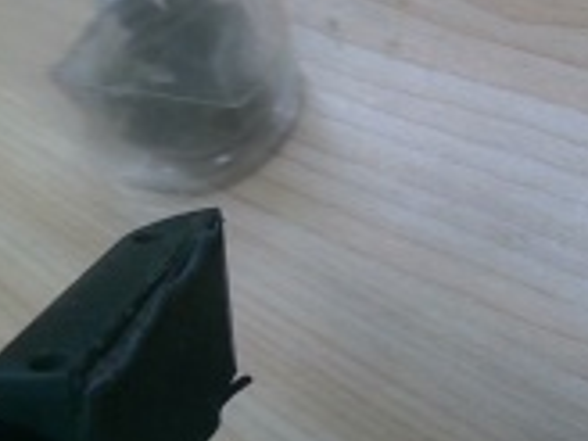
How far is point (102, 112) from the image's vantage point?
0.586 feet

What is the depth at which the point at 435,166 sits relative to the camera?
0.528 feet

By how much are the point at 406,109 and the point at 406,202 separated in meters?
0.023

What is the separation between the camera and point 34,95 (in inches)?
7.57

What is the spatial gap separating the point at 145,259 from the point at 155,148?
0.089 m

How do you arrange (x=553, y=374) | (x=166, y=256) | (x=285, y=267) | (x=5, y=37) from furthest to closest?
(x=5, y=37), (x=285, y=267), (x=553, y=374), (x=166, y=256)

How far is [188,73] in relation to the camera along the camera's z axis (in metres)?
0.173

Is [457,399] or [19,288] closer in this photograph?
[457,399]

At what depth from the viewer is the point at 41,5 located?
20.5 cm

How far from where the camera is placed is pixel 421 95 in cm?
16.9

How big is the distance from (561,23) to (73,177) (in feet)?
0.372

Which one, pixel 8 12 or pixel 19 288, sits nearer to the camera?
pixel 19 288

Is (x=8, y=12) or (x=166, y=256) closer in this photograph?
(x=166, y=256)

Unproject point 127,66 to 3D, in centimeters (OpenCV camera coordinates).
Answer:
(-3.5, -3.3, 17.6)

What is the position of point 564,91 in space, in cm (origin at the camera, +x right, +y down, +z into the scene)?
(5.9, -2.8, 16.2)

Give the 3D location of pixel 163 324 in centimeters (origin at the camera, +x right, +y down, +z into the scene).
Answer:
(-1.2, 1.0, 8.1)

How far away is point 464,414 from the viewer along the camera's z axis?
0.453 feet

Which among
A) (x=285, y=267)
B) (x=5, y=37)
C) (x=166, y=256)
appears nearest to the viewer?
(x=166, y=256)

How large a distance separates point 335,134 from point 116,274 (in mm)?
92

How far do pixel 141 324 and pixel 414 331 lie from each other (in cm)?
8.0

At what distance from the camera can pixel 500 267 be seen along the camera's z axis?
14.8cm

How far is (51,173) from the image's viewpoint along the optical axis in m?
0.181

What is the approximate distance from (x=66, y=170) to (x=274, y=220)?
0.049 m
